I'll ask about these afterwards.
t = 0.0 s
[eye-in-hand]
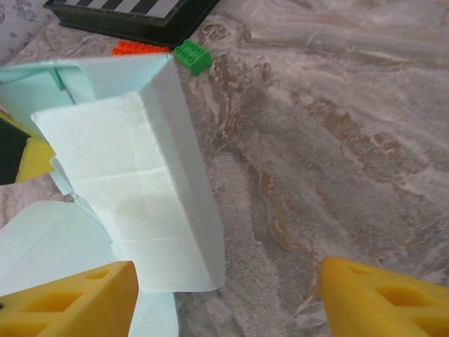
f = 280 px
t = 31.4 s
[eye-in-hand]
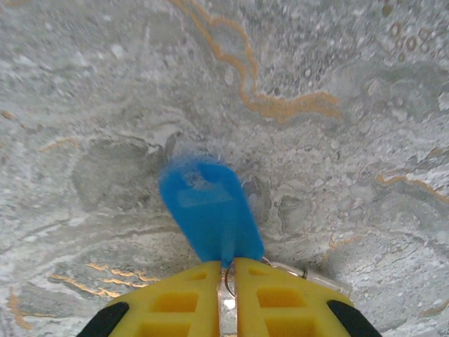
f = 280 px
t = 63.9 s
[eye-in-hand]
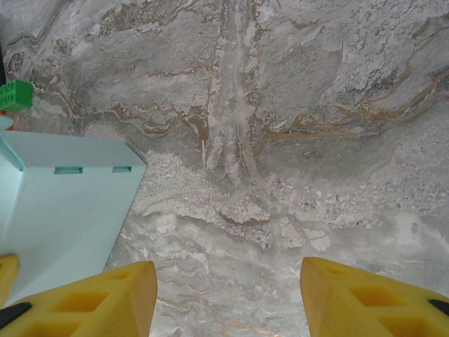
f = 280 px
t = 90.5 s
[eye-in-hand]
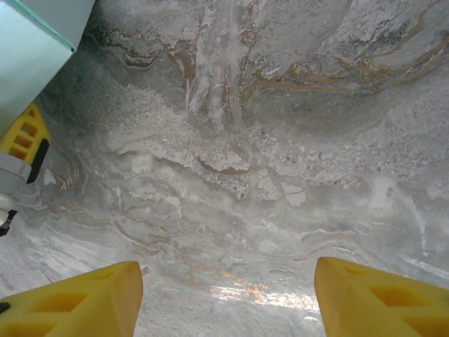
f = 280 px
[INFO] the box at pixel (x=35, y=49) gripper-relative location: left 11.7 cm; up 6.7 cm; forward 11.3 cm
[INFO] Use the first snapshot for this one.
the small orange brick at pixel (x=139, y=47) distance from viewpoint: 40.4 cm
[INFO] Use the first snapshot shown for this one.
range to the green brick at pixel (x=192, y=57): 35.5 cm
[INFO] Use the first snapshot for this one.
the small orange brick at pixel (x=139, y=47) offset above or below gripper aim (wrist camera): up 6.2 cm
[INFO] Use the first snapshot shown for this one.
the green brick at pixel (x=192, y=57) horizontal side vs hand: left
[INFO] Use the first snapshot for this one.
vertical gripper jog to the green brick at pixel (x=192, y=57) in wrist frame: up 5.2 cm
